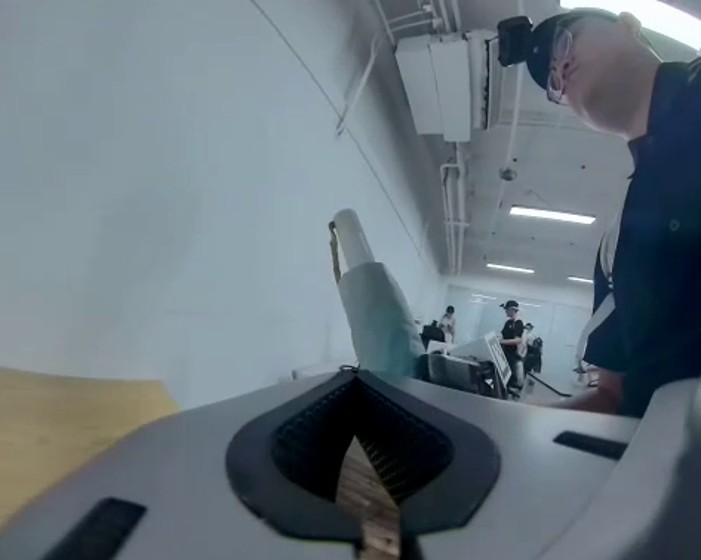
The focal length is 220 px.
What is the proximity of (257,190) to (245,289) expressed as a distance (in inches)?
15.55

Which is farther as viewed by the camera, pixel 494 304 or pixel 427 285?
pixel 494 304

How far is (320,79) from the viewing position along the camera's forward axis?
89.4cm

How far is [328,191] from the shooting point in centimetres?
117.5

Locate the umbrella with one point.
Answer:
(374, 310)

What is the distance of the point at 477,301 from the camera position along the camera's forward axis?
5893 mm

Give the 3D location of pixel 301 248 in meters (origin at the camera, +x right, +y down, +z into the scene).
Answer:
(-0.243, -0.156, 1.084)

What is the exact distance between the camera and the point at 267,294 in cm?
94.7

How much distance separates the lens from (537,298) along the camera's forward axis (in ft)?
17.18

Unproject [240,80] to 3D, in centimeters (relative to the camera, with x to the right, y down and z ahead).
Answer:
(-40.3, -71.3, 57.9)

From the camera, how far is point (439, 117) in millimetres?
1603

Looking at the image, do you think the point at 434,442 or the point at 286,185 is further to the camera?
the point at 286,185

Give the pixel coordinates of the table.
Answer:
(11, 442)

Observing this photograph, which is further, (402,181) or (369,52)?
(402,181)

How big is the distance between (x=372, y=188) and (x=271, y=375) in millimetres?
1441

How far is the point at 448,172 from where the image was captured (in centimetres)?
230.2

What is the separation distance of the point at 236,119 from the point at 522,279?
23.767 feet

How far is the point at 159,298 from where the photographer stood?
0.56 m

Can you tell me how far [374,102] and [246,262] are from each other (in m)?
1.57
